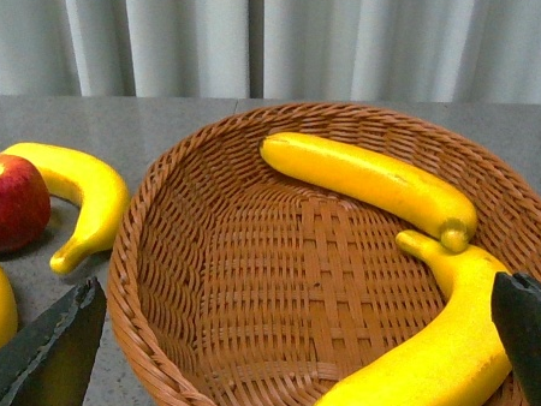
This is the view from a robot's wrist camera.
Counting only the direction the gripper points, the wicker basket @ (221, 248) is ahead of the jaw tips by 7.9 in.
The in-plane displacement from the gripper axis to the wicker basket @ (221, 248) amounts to 1.0 in to the left and 5.8 in down.
